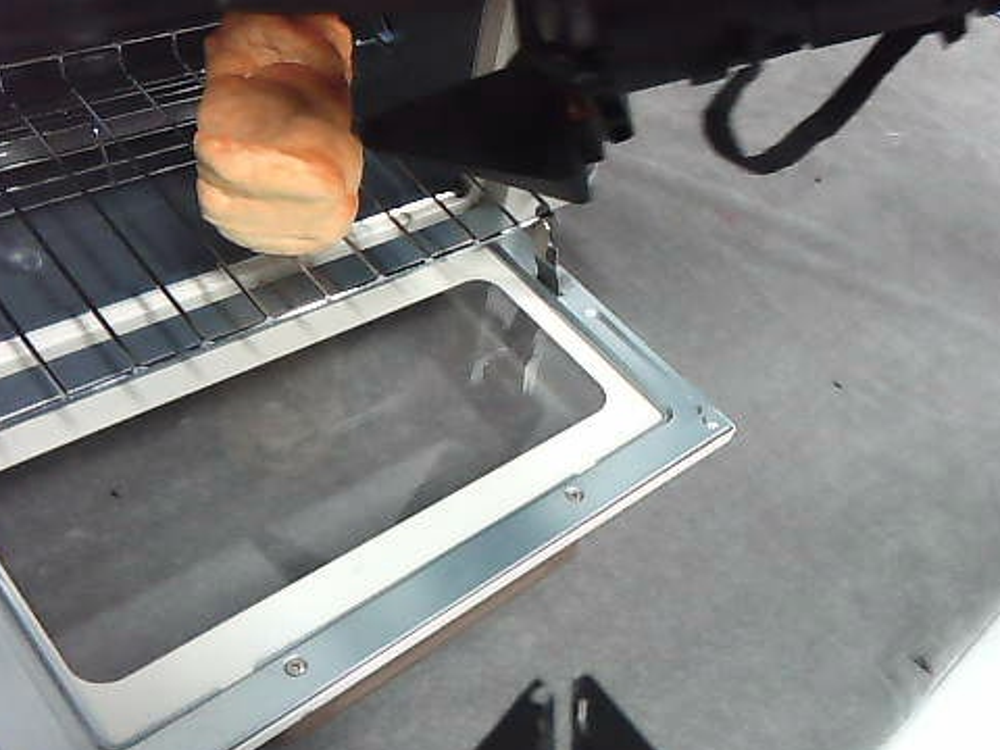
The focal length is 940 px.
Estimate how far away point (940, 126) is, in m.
0.704
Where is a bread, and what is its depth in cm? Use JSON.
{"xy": [278, 144], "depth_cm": 31.4}
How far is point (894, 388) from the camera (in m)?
0.511
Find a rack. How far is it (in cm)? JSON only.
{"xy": [73, 192], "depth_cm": 40.5}
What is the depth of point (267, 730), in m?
0.276
